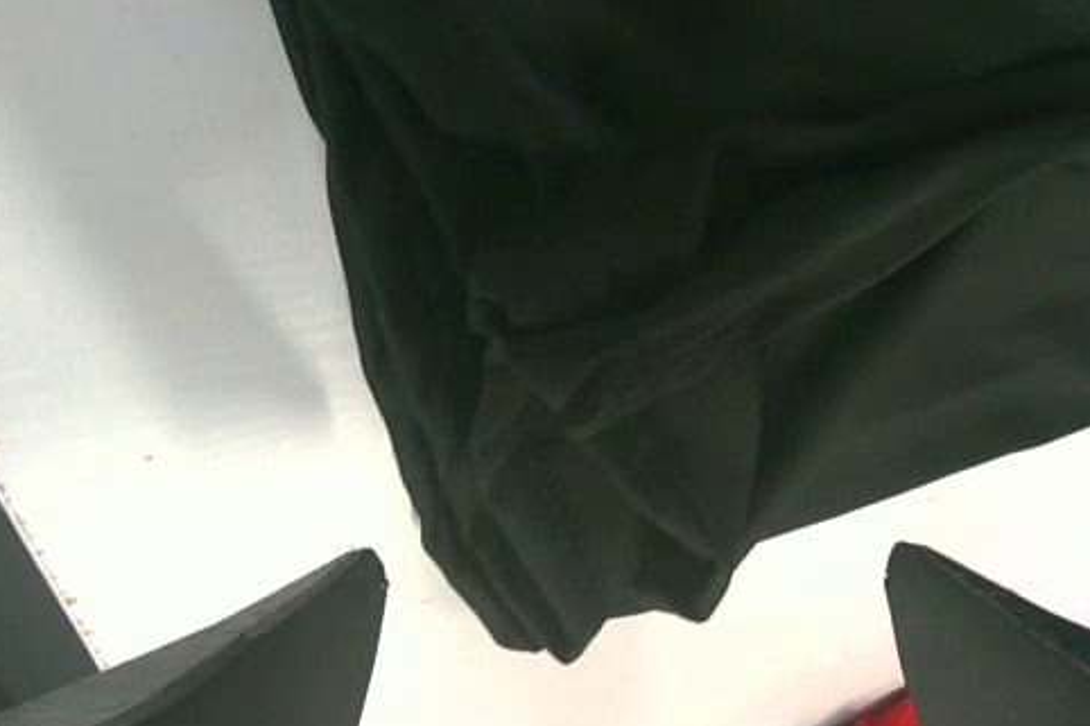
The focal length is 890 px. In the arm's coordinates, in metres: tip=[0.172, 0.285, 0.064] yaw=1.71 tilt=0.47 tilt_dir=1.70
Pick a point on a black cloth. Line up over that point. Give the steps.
Black cloth: at (756, 220)
Spot straight below the gripper: (545, 420)
Gap right in the image: about 0.035 m
Gap up in the image: about 0.043 m
Image right, in the arm's axes = (cos(yaw), sin(yaw)) = (cos(1.71), sin(1.71)) = (-0.139, 0.990)
Image up, in the arm's axes = (-sin(yaw), cos(yaw)) = (-0.990, -0.139)
Move = gap right * image right + gap up * image up = 0.035 * (-0.139, 0.990) + 0.043 * (-0.990, -0.139) = (-0.047, 0.029) m
Goal = tip + move = (0.172, 0.285) + (-0.047, 0.029) = (0.125, 0.314) m
Distance to move = sqrt((-0.047)^2 + 0.029^2) = 0.055 m
Lined up before the move (within 0.02 m)? 0.055 >= 0.02, so no
